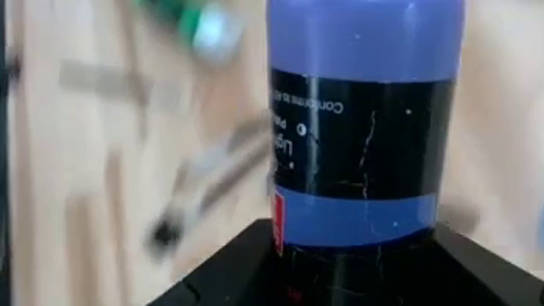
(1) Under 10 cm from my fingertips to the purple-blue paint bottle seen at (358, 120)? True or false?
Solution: True
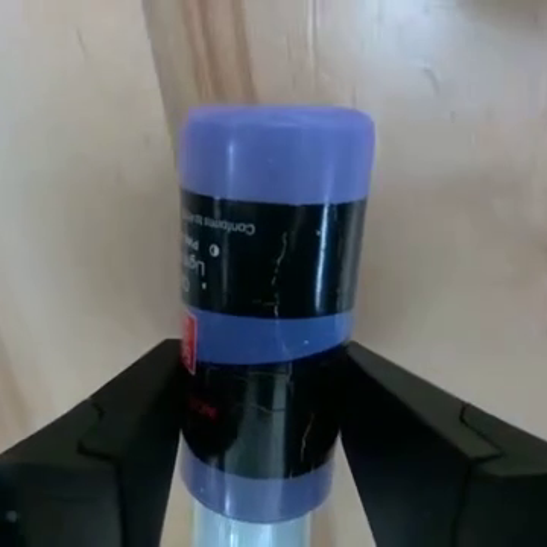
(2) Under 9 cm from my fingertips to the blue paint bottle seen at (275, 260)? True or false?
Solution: True
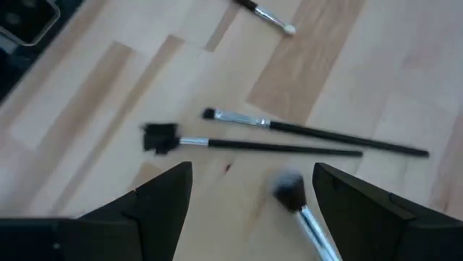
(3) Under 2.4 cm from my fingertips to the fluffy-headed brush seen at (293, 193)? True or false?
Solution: False
